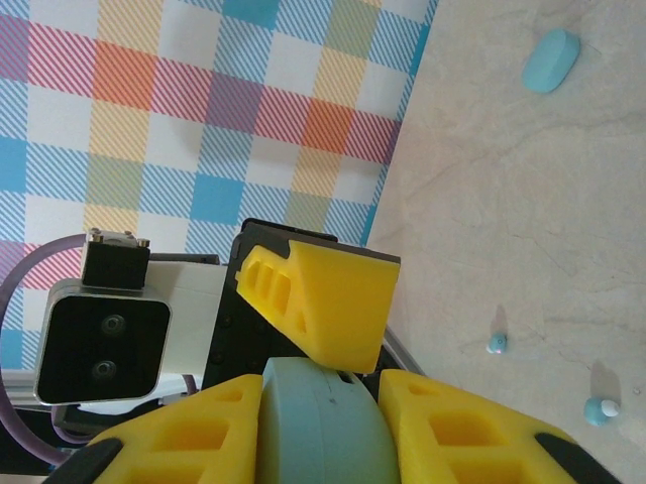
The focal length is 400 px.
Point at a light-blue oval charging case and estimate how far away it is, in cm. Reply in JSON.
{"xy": [555, 54], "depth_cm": 38.8}
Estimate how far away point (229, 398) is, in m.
0.078
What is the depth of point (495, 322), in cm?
44.7
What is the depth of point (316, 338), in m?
0.095
